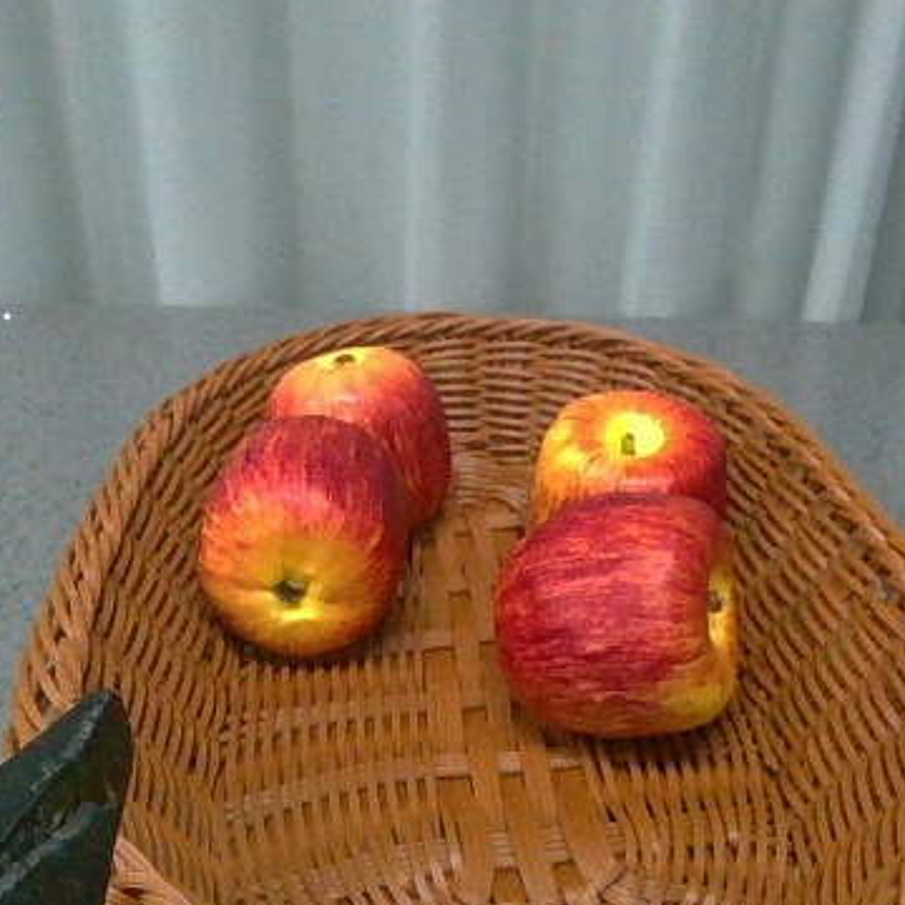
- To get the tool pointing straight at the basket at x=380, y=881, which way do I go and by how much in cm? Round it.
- Jog 2cm left and 14cm down.
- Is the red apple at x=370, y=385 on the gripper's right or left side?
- My answer: left.
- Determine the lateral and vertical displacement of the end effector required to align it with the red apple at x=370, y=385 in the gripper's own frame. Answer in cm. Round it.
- You'd move 3cm left and 7cm down.
